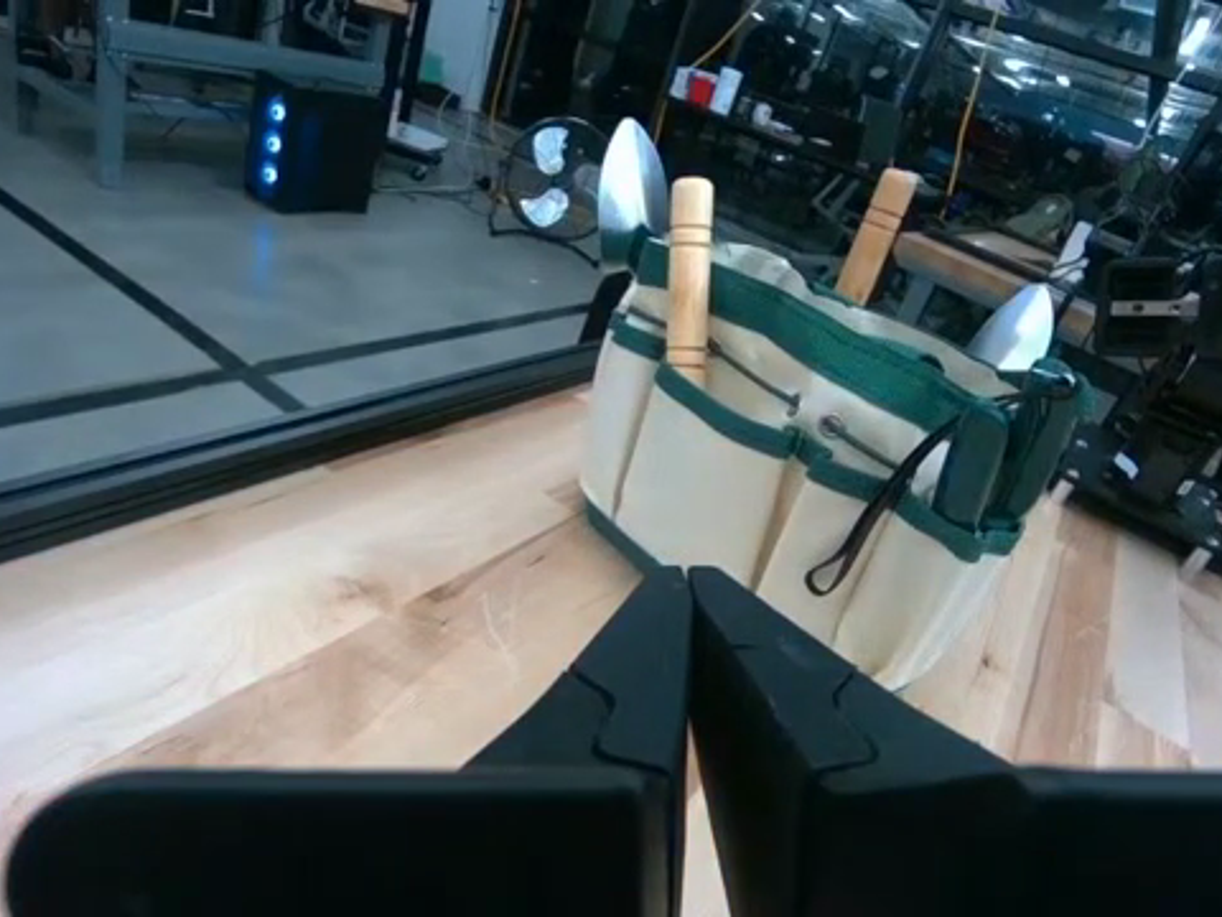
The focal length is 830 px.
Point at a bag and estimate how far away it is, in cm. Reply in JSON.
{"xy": [765, 475], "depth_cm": 35.6}
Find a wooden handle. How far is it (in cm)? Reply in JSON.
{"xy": [691, 192], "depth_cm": 34.7}
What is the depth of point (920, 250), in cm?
198.3
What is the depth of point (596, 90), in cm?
450.7
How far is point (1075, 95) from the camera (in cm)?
358.2
